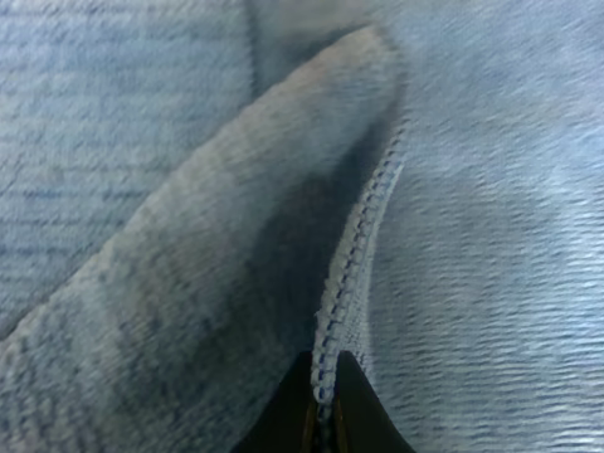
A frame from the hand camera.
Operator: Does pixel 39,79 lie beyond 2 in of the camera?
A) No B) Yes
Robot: B
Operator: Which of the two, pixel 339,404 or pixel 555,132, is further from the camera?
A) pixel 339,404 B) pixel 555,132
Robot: B
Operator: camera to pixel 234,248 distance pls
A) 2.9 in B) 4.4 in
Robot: B
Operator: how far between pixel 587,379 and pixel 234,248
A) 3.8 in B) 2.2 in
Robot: A
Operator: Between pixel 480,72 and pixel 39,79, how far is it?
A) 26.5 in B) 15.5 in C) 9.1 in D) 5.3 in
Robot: D
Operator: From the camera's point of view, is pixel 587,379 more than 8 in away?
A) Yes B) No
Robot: B
